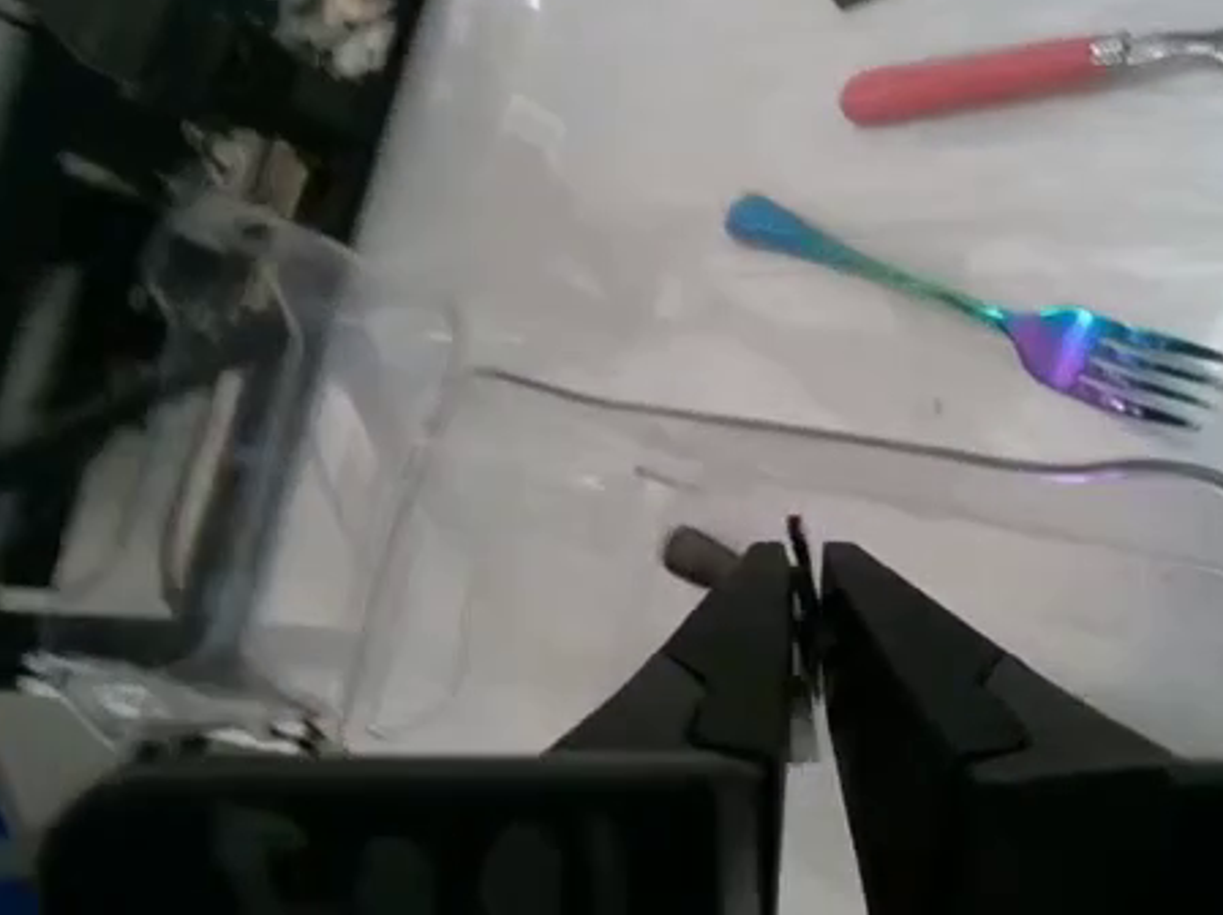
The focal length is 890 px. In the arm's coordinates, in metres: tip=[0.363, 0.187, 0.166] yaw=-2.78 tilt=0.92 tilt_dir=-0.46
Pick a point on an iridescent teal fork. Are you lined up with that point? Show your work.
Iridescent teal fork: pixel (1129, 368)
Going straight down, the gripper lands at: (1193, 629)
Error right in the image ≈ -0.007 m
Error up in the image ≈ 0.073 m
Image right, in the arm's axes = (cos(yaw), sin(yaw)) = (cos(-2.78), sin(-2.78)) = (-0.935, -0.354)
Image up, in the arm's axes = (-sin(yaw), cos(yaw)) = (0.354, -0.935)
Move = error right × image right + error up × image up = -0.007 × (-0.935, -0.354) + 0.073 × (0.354, -0.935) = (0.032, -0.066) m
Goal = tip + move = (0.363, 0.187) + (0.032, -0.066) = (0.395, 0.121) m
Distance to move = √(0.032² + (-0.066)²) = 0.073 m
Lined up (within 0.02 m)? 0.073 ≥ 0.02, so no
